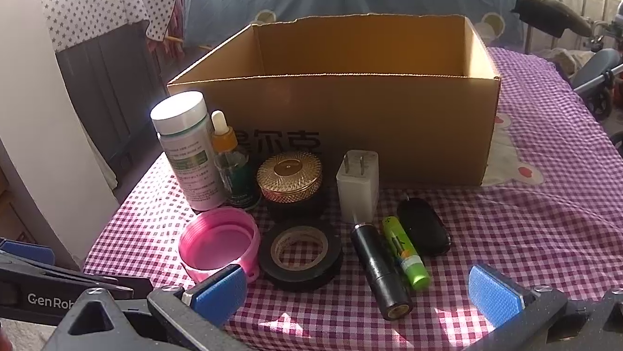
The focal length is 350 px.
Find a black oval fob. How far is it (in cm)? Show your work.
Position in the image: (423, 226)
Edges: (407, 236), (439, 217)
Apparent size = √((439 - 407)² + (236 - 217)²) = 37 px
Actual size ≈ 3.0 cm
Distance = focal length × actual size / apparent size = 350 × 3.0 / 37 = 28.4 cm
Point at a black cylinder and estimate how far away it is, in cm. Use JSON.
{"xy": [382, 268], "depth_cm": 23.0}
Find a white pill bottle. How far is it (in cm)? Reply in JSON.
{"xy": [189, 149], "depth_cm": 26.7}
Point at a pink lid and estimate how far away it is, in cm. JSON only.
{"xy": [219, 240], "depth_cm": 27.5}
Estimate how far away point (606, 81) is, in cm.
82.3
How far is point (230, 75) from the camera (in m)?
0.394
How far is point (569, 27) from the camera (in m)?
0.987
